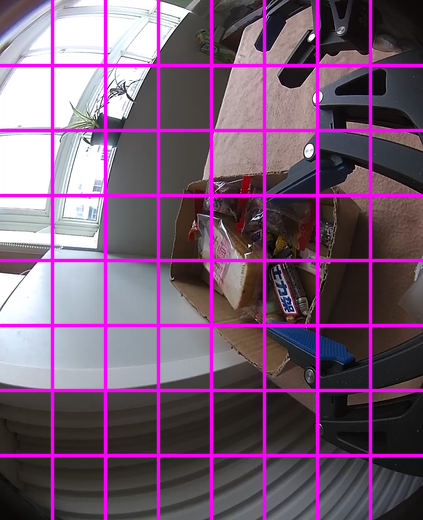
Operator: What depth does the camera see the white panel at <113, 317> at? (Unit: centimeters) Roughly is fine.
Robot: 31 centimetres.
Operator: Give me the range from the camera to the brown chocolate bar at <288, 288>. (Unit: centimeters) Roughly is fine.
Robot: 19 centimetres.
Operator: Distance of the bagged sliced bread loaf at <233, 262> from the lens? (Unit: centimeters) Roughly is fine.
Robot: 22 centimetres.
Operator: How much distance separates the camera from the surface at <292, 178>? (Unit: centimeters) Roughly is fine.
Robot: 8 centimetres.
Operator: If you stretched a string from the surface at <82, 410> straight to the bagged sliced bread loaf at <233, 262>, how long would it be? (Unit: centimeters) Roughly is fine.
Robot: 24 centimetres.
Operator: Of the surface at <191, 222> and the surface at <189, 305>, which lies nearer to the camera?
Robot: The surface at <191, 222>.
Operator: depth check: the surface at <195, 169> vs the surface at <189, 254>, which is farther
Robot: The surface at <195, 169>.
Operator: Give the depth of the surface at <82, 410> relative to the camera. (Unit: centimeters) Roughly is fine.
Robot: 14 centimetres.
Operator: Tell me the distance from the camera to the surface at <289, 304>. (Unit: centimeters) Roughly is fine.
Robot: 18 centimetres.
